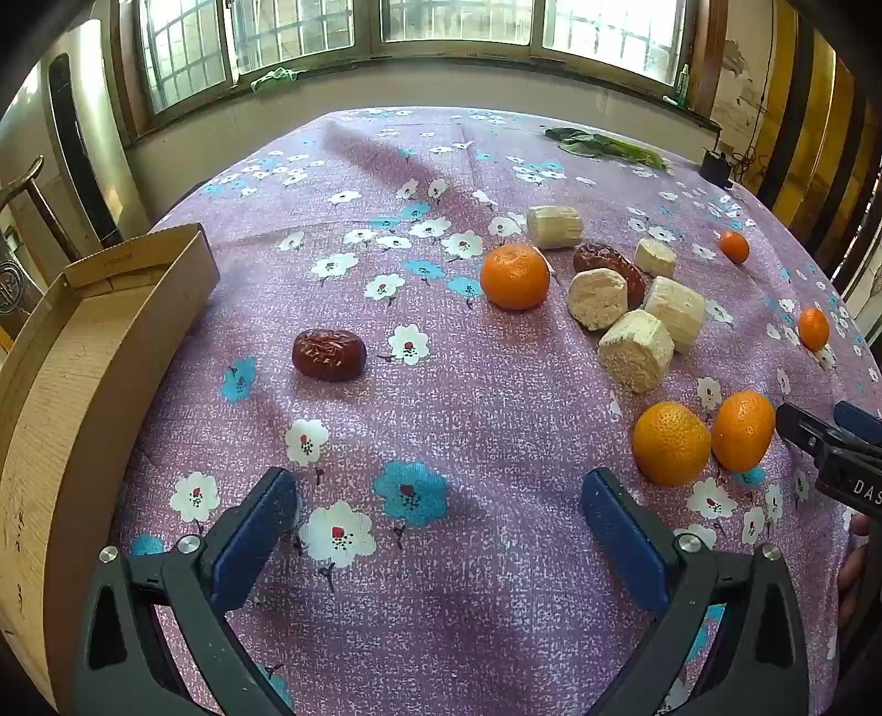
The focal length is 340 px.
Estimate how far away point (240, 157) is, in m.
1.092
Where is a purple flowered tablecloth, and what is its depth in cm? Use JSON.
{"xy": [441, 579], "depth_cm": 8.8}
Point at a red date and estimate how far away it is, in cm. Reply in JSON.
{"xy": [329, 356], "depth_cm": 13.0}
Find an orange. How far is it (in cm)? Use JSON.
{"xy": [514, 276], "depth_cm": 14.9}
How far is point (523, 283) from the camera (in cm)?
14.9
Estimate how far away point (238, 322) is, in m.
0.157
